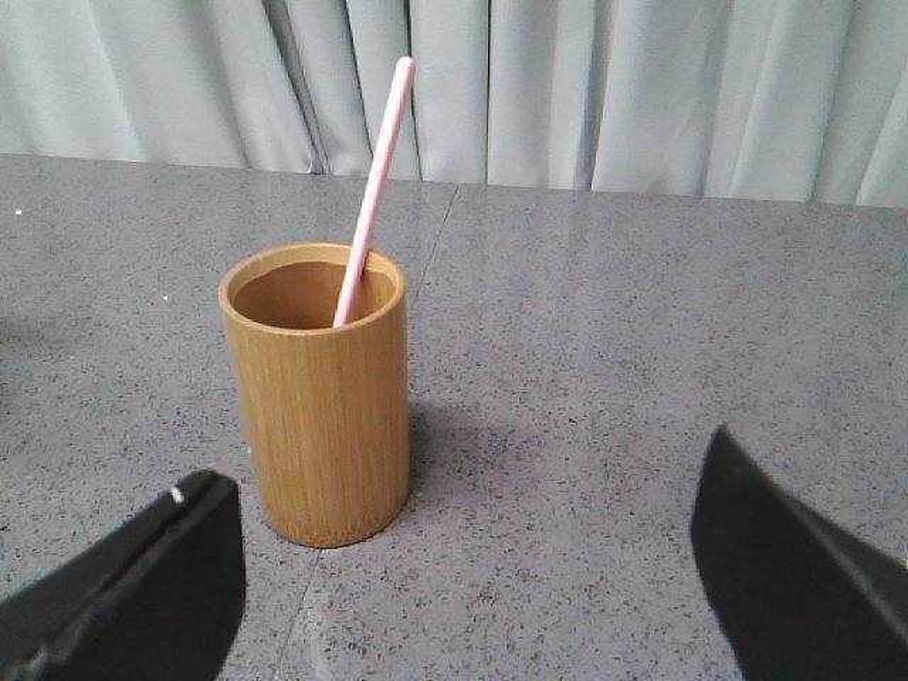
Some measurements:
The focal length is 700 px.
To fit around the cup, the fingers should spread three inches.
